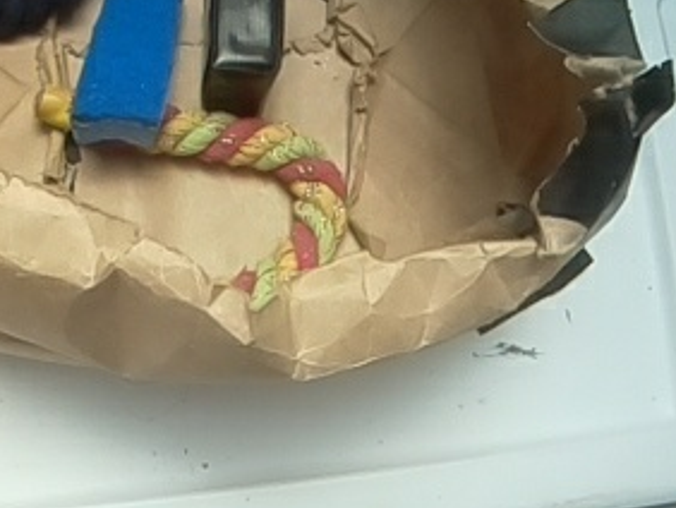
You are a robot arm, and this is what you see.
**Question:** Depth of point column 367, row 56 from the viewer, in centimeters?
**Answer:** 30.9 cm

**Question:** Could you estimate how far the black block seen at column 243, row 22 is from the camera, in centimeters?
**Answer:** 26.6 cm

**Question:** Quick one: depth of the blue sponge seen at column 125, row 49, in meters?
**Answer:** 0.262 m

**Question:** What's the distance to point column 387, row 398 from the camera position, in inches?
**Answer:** 11.4 in

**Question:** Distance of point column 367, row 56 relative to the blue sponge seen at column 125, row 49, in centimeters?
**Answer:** 9.2 cm

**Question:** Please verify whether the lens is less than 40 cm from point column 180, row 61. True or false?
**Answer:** true

